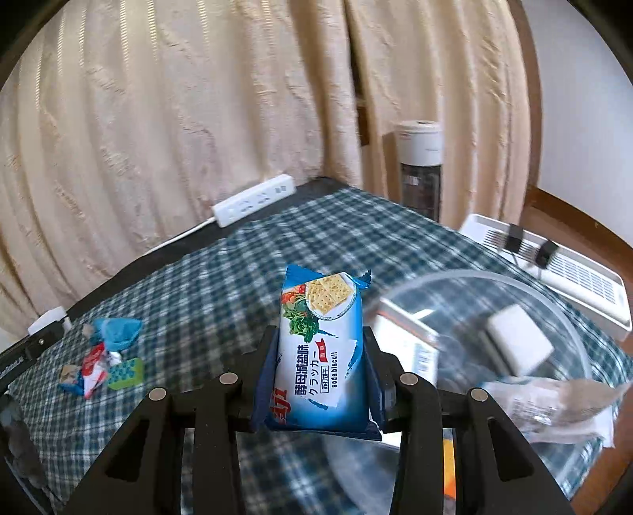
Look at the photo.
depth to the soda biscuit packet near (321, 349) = 10.0cm
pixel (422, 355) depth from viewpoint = 15.9cm
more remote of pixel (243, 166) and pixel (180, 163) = pixel (243, 166)
